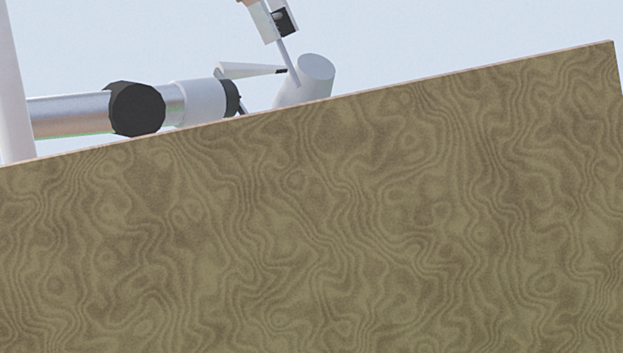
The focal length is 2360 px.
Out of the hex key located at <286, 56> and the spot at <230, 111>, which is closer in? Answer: The hex key located at <286, 56>
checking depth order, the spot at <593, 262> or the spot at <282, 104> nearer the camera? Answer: The spot at <593, 262>
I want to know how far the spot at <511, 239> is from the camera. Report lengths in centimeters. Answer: Roughly 258 centimeters
